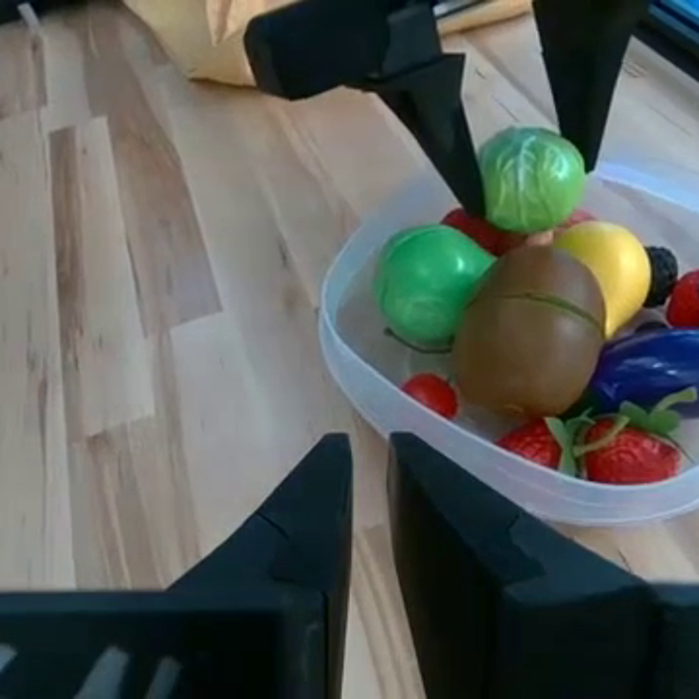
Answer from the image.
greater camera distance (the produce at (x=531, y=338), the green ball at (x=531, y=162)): green ball
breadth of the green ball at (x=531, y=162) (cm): 4.1
